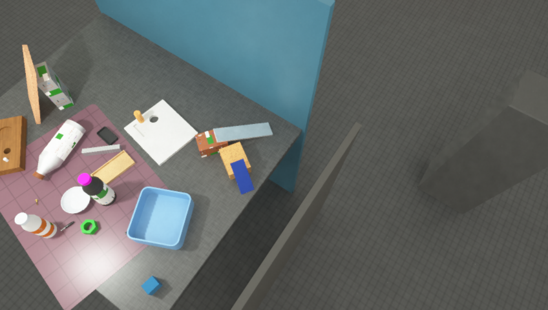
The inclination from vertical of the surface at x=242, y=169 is 54°.
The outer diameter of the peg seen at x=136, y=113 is 2.0 centimeters.
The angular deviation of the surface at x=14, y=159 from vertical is 90°.
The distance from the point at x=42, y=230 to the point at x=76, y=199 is 12.6 centimeters.
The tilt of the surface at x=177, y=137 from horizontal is 0°.
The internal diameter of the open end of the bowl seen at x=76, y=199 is 8.0 centimeters.
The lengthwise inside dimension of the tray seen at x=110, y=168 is 11.7 centimeters.
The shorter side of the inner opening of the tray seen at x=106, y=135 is 3.4 centimeters.
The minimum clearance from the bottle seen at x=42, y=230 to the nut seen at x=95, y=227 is 7.5 centimeters.
